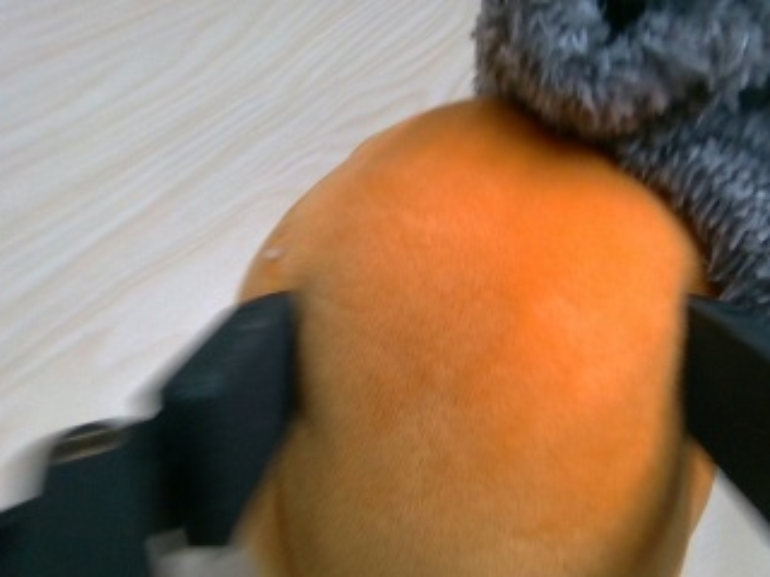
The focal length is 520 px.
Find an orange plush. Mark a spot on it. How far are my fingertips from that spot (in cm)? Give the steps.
Where the fingertips would meet: at (480, 323), depth ~ 11.4 cm
Orange plush: at (487, 265), depth ~ 9.0 cm
Ahead = object depth - fingertip depth = 9.0 - 11.4 = -2.4 cm
Right of the fingertips ~ -0.1 cm
Down from the fingertips ~ -1.1 cm
Total distance = sqrt(ahead**2 + right**2 + down**2) = sqrt((-2.4)**2 + (-0.1)**2 + (-1.1)**2) = 2.6 cm
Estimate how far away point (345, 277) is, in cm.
8.5
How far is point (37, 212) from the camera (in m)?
0.202
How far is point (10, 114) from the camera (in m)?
0.233
